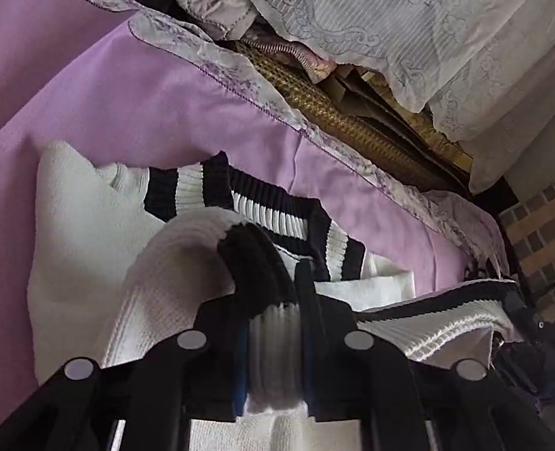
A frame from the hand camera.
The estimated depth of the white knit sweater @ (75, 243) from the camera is 17cm.
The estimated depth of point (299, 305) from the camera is 10cm.
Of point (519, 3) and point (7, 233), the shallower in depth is point (7, 233).
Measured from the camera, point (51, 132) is 20cm away.
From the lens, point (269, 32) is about 46cm away.
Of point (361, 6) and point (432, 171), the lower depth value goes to point (361, 6).
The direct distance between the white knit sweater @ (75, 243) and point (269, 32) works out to 42cm.
